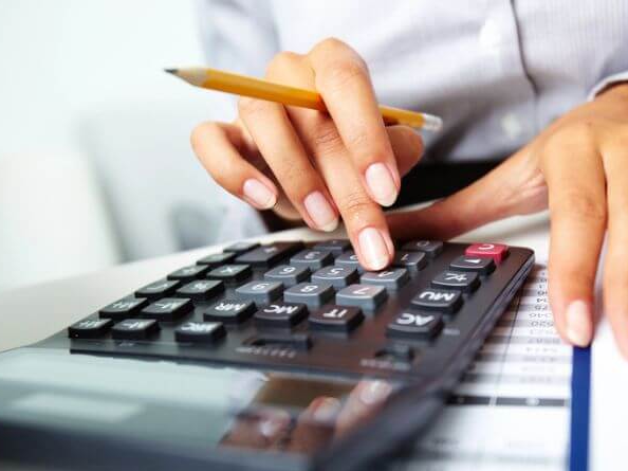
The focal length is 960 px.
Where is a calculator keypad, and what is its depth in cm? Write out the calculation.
Position in the image: (306, 306)
Edge pixels: (68, 331), (518, 268)
Span in the image = √((518 − 68)² + (331 − 268)²) = 454 px
Actual span ≈ 17.1 cm
Depth = focal length × actual span / span in the image = 960 × 17.1 / 454 = 36.2 cm
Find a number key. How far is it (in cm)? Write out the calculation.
Position in the image: (335, 276)
Edge pixels: (313, 276), (357, 276)
Span in the image = 357 − 313 = 44 px
Actual span ≈ 1.8 cm
Depth = focal length × actual span / span in the image = 960 × 1.8 / 44 = 39.3 cm
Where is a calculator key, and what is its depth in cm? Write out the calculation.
Position in the image: (269, 254)
Edge pixels: (236, 261), (301, 246)
Span in the image = √((301 − 236)² + (261 − 246)²) = 67 px
Actual span ≈ 3.1 cm
Depth = focal length × actual span / span in the image = 960 × 3.1 / 67 = 44.4 cm
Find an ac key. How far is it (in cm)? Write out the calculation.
Position in the image: (414, 325)
Edge pixels: (387, 326), (442, 324)
Span in the image = √((442 − 387)² + (326 − 324)²) = 55 px
Actual span ≈ 1.9 cm
Depth = focal length × actual span / span in the image = 960 × 1.9 / 55 = 33.2 cm
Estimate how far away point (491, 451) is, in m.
0.29
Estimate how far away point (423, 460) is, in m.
0.29
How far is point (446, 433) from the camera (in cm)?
30.2
